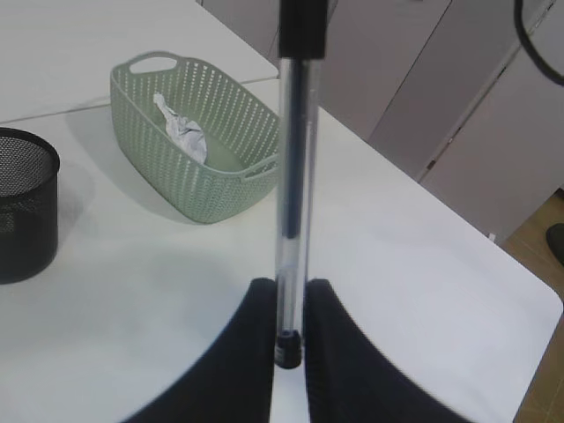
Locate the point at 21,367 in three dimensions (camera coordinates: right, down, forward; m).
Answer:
(-0.195, 0.127, 0.327)

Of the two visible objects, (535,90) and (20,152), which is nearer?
(20,152)

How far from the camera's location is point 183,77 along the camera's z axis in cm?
57.1

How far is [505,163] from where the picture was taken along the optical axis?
5.543ft

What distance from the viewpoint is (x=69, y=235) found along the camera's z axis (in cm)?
42.3

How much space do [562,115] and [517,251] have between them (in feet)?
2.464

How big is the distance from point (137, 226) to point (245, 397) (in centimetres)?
41.7

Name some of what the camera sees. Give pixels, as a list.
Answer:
- clear pen (294, 168)

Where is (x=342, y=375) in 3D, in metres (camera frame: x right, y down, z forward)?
(0.010, 0.030, 0.074)

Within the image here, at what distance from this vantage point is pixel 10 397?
311 mm

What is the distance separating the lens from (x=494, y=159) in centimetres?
171.5

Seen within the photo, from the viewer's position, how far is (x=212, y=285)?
433 millimetres

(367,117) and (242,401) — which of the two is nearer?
(242,401)

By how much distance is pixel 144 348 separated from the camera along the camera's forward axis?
0.366 metres

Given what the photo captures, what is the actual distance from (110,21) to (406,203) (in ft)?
1.904

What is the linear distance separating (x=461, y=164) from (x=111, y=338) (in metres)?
1.724

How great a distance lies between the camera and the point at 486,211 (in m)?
1.798

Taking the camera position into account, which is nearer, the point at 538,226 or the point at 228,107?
the point at 228,107
